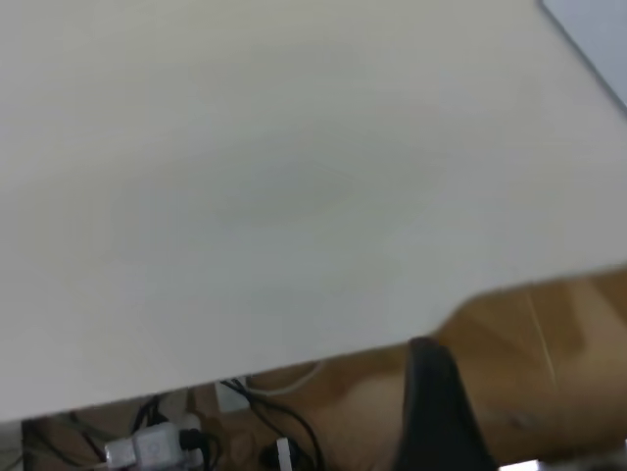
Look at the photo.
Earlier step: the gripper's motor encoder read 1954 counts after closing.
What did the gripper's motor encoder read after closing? 1954 counts
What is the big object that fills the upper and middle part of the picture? It is a plain white flat surface, likely a tabletop.
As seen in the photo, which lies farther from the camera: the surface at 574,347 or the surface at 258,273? The surface at 574,347.
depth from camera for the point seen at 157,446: 1.036 m.
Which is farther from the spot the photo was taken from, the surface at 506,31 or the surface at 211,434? The surface at 211,434.
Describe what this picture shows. A blurry close view of a plain white surface, with a brown floor, cables and plugs visible past its edge and a dark shape at the bottom.
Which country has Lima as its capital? Peru
